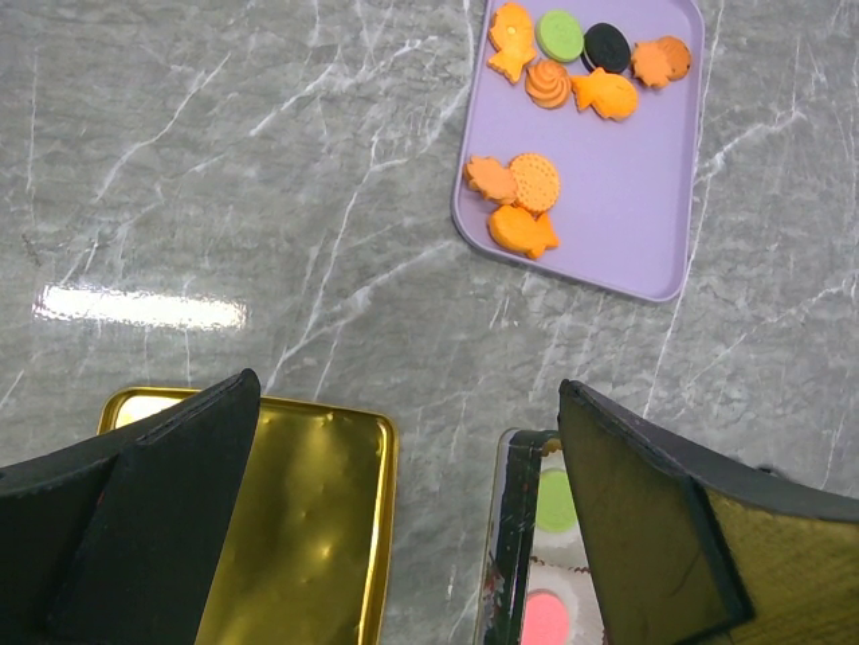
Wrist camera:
Input: How deep is the green cookie at column 559, row 32 relative to the fingertips, in the gripper's pointing direction?
Output: Approx. 38.9 cm.
Input: The green cookie at column 559, row 32 sits on which side of the fingers, left or right?
Output: Should be right.
